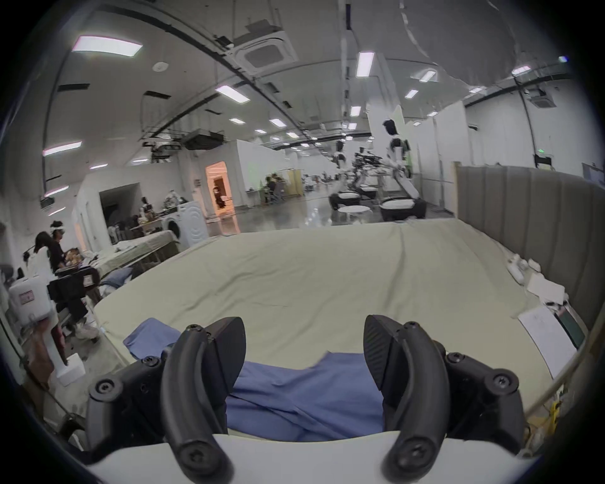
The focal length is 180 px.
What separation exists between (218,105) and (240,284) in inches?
357.93

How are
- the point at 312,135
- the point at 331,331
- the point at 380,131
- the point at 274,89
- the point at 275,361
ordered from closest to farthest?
the point at 275,361 → the point at 331,331 → the point at 380,131 → the point at 274,89 → the point at 312,135

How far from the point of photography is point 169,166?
6122 mm

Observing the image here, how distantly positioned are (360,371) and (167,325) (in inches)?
21.08

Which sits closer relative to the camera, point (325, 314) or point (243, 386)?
point (243, 386)

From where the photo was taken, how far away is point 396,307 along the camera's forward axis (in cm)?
37.9

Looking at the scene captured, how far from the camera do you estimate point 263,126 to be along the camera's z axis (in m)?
7.43

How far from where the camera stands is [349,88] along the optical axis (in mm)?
5247

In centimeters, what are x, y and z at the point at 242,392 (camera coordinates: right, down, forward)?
(-10.5, 26.3, 23.0)

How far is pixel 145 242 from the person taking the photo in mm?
1468

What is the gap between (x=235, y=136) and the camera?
25.051 ft

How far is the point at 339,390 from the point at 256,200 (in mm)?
8075

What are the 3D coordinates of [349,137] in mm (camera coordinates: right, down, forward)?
(2214, -4903, 7346)

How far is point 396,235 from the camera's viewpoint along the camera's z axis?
832mm

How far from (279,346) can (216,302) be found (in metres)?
0.29

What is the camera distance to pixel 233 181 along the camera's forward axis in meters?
7.22

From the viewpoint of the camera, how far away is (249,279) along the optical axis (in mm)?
629

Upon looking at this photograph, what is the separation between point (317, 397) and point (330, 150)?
28.402 ft

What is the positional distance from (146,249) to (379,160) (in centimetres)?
304.9

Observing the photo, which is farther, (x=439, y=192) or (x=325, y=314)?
(x=439, y=192)

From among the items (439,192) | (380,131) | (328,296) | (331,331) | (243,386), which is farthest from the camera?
(380,131)

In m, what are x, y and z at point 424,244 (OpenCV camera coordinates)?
(0.528, 0.011, 0.664)

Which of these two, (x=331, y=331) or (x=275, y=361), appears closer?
(x=275, y=361)
